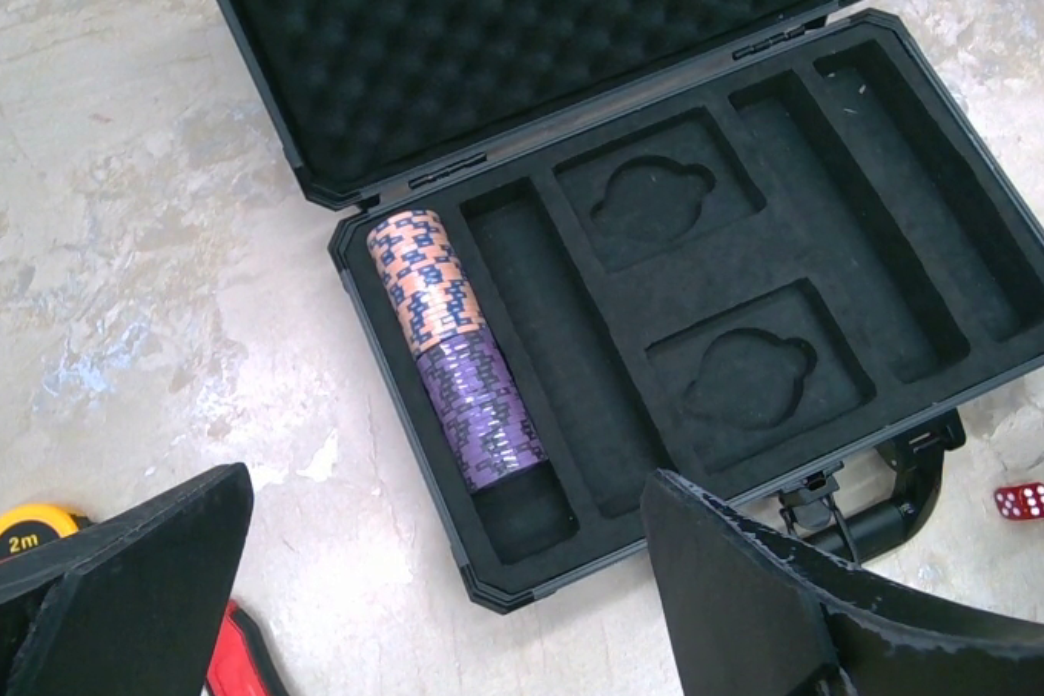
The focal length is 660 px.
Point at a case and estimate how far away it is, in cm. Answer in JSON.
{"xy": [769, 272], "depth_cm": 32.7}
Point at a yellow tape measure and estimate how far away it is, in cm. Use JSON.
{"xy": [28, 526], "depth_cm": 34.2}
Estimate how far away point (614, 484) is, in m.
0.33
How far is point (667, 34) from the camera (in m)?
0.36
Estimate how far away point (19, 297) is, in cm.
39.4
